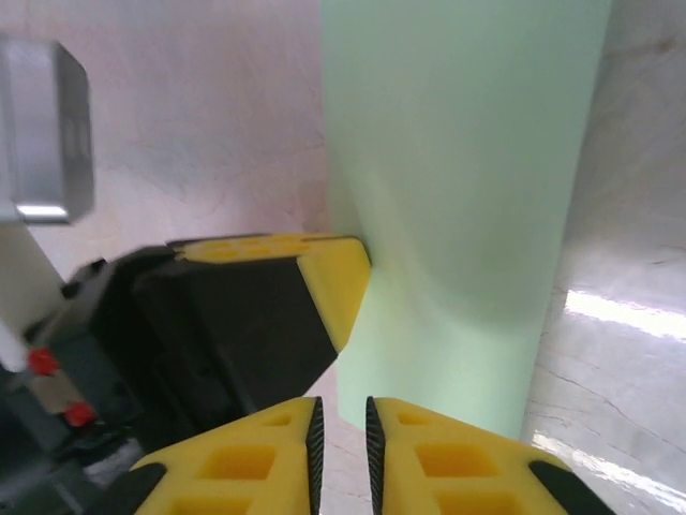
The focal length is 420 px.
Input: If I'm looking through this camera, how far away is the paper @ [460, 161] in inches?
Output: Depth: 4.9 inches.
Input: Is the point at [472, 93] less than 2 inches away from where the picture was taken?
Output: No
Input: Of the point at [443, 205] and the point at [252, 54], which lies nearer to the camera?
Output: I'd say the point at [443, 205].
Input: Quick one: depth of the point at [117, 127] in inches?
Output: Estimated at 9.7 inches.
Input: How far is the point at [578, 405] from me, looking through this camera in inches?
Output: About 5.1 inches from the camera.
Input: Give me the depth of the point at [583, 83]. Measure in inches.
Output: Somewhere near 3.9 inches.
